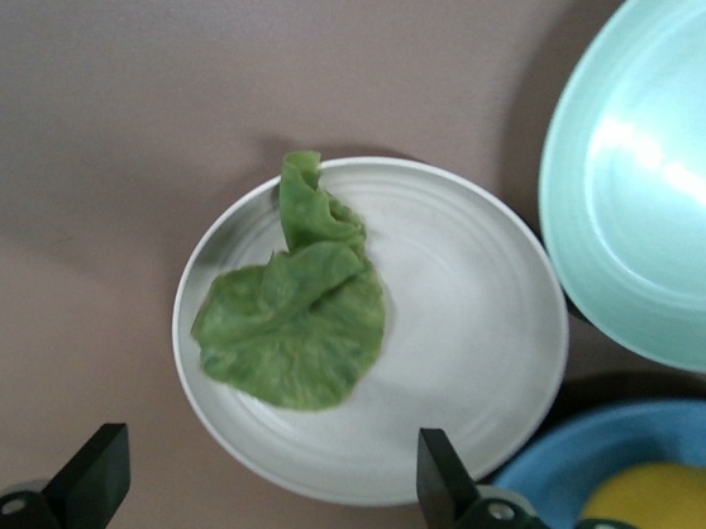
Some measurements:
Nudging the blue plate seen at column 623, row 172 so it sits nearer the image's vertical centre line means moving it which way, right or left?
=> left
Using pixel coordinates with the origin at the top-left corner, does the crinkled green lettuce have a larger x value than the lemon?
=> no
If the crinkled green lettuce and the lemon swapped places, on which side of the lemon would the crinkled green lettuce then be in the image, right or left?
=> right
